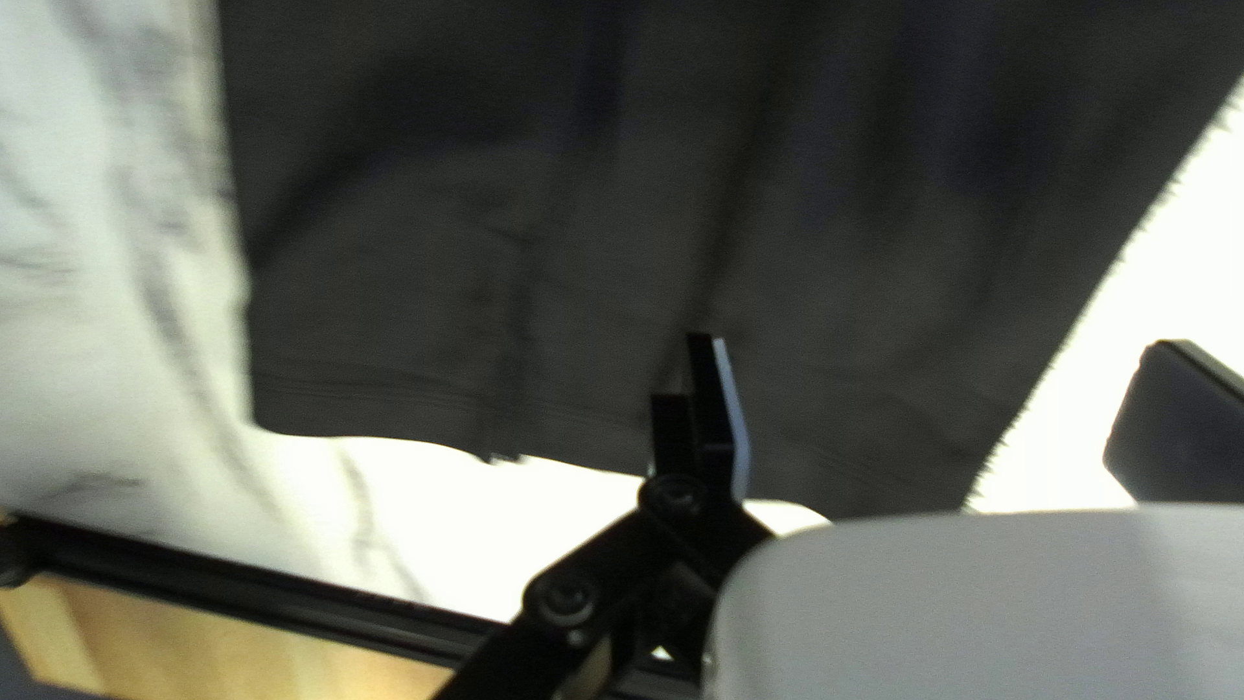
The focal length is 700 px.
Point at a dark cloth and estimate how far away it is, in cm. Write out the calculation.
Position in the image: (840, 183)
Opposite edges: (249, 258), (1111, 258)
Size in the image = 1111 - 249 = 862 px
Actual size ≈ 23.7 cm
Depth = focal length × actual size / size in the image = 700 × 23.7 / 862 = 19.2 cm
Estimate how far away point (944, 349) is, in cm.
19.7
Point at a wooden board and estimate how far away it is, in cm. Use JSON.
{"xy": [118, 645], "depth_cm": 39.7}
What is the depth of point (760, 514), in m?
0.252
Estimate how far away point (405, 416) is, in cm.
23.4
